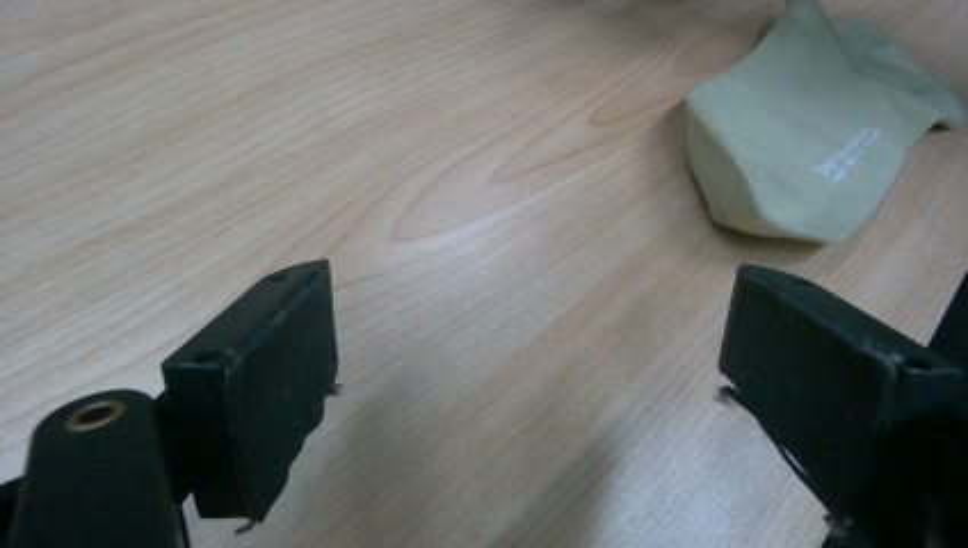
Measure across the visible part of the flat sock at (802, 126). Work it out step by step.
Physical size: about 8.4 cm
Endpoints: (738, 63), (880, 202)
Size in the image = sqrt((880 - 738)^2 + (202 - 63)^2) = 199 px
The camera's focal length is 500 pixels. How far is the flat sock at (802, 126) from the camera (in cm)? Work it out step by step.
Distance = focal length * physical size / size in the image = 500 * 8.4 / 199 = 21.1 cm
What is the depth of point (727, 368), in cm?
9.6
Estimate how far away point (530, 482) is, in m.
0.11
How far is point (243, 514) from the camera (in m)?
0.07
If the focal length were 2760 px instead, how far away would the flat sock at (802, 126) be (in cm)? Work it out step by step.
Distance = focal length * physical size / size in the image = 2760 * 8.4 / 199 = 116.5 cm
